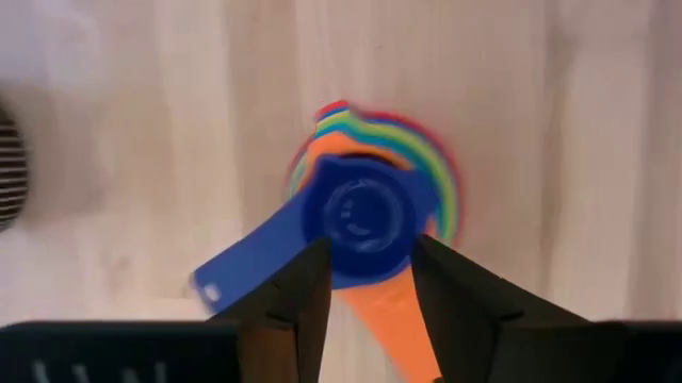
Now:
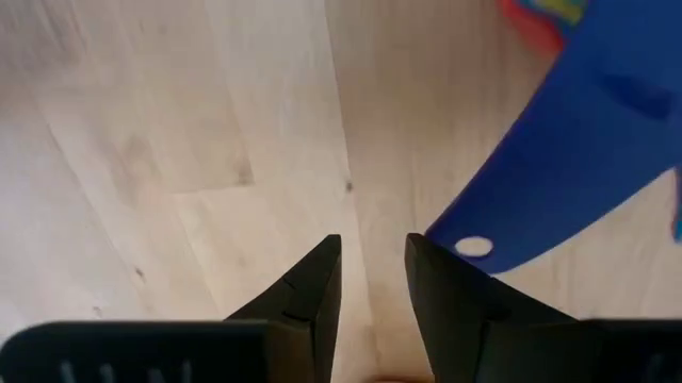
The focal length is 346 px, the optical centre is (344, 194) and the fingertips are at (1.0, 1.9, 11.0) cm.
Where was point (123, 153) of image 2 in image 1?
[114, 267]
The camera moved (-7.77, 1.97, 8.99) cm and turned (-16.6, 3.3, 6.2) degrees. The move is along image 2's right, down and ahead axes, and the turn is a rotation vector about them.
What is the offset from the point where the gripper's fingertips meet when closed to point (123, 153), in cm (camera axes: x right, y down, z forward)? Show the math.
In image 1: (114, 267)
Lens distortion: small, but the shift is too small to rely on once the turn is undone
Estimated depth: about 16.5 cm
Right of the camera: about -10.7 cm
Down from the camera: about -2.0 cm
From the fingertips = (right, down, depth) - fingertips = (-10.7, -2.0, 16.5) - (1.0, 1.9, 11.0) = (-11.7, -3.9, 5.5) cm
Is that point where the fingertips would close? no
